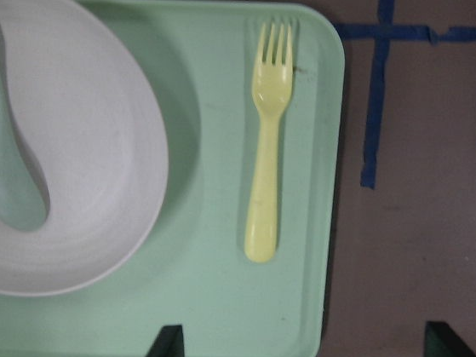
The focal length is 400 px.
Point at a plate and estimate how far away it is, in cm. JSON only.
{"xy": [86, 111], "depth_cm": 25.2}
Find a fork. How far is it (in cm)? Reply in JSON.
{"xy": [273, 66], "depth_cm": 24.9}
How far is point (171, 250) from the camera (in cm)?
28.1
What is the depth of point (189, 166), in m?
0.27
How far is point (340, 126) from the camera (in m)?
0.26
